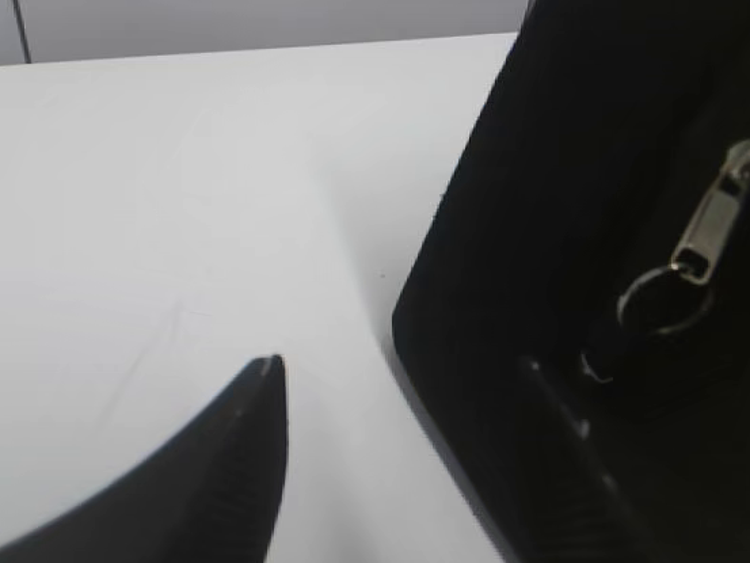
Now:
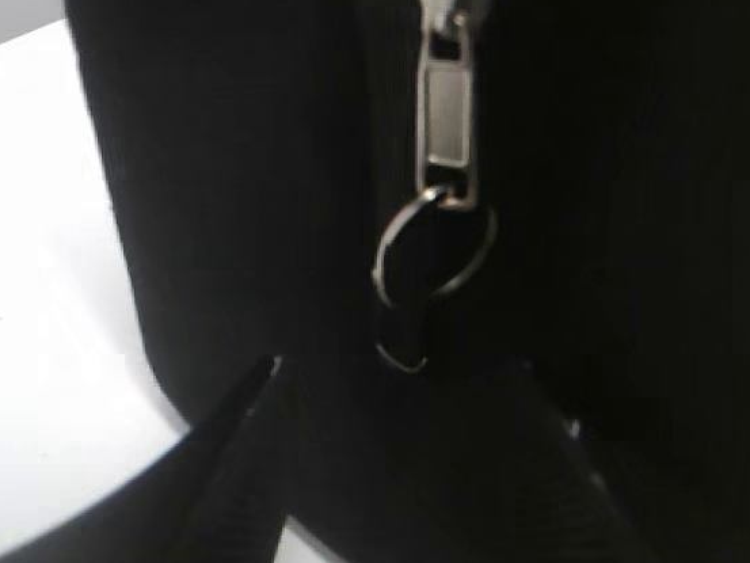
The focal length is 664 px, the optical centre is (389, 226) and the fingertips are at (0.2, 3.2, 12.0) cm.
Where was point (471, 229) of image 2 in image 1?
[691, 299]
